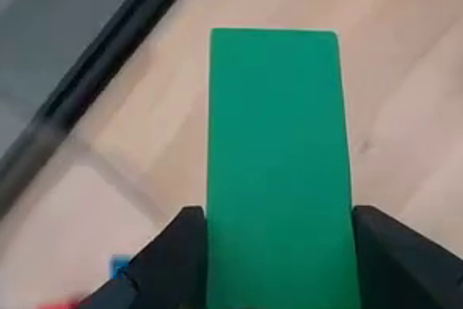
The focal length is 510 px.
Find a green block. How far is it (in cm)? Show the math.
Location: (281, 171)
Endpoints: (207, 171), (349, 171)
Apparent span = 349 - 207 = 142 px
Actual span ~ 2.8 cm
Depth = focal length * actual span / apparent span = 510 * 2.8 / 142 = 10.1 cm
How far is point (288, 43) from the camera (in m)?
0.11
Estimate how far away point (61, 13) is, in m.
1.35
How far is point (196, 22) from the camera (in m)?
0.35
